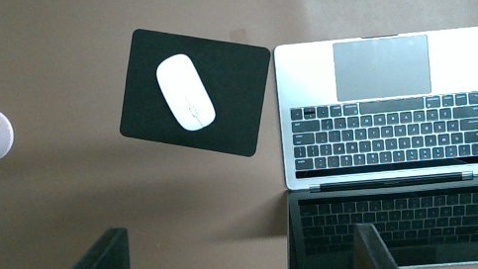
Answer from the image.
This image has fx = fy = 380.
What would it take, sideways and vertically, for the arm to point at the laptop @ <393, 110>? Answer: right by 18.9 cm; up by 0.0 cm
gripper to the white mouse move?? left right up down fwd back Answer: left by 11.1 cm; up by 3.4 cm; forward by 38.0 cm
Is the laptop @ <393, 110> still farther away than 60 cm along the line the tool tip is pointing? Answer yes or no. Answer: no
